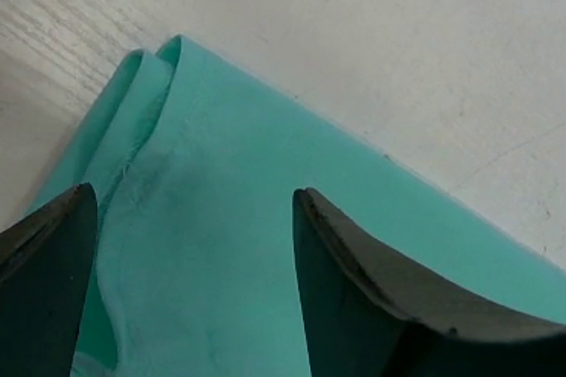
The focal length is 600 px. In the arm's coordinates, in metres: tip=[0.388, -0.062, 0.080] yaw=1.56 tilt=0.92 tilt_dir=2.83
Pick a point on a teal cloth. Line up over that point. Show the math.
Teal cloth: at (193, 154)
Spot straight below the gripper: (139, 174)
Offset right in the picture ≈ 0.020 m
Offset up in the picture ≈ 0.007 m
Picture right, in the arm's axes = (cos(yaw), sin(yaw)) = (cos(1.56), sin(1.56)) = (0.011, 1.000)
Picture up, in the arm's axes = (-sin(yaw), cos(yaw)) = (-1.000, 0.011)
Move = offset right * picture right + offset up * picture up = 0.020 * (0.011, 1.000) + 0.007 * (-1.000, 0.011) = (-0.007, 0.020) m
New position = tip + move = (0.388, -0.062) + (-0.007, 0.020) = (0.381, -0.042) m
Distance to move = sqrt((-0.007)^2 + 0.020^2) = 0.021 m
Lined up before moving (within 0.02 m)? 0.021 >= 0.02, so no
